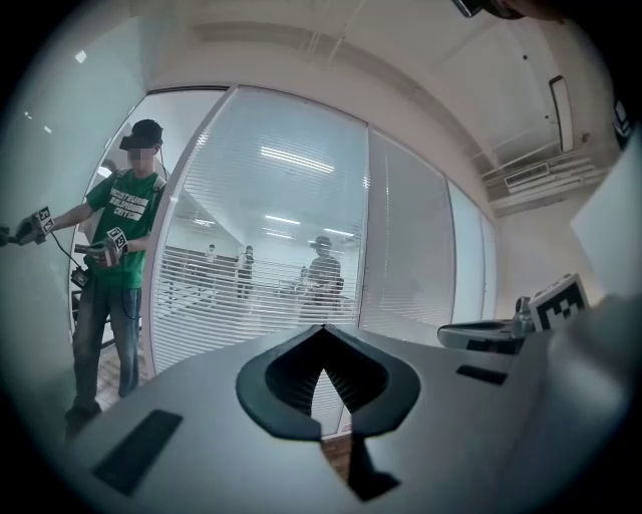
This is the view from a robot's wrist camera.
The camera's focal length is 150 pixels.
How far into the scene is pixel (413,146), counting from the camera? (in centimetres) 100.9 centimetres
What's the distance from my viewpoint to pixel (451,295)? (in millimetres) 1052 millimetres
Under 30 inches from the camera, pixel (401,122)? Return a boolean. false
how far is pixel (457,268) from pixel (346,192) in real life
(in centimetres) 119.6 centimetres
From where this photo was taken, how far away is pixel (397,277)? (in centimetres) 85.6 centimetres
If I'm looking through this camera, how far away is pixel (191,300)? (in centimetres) 50.7 centimetres
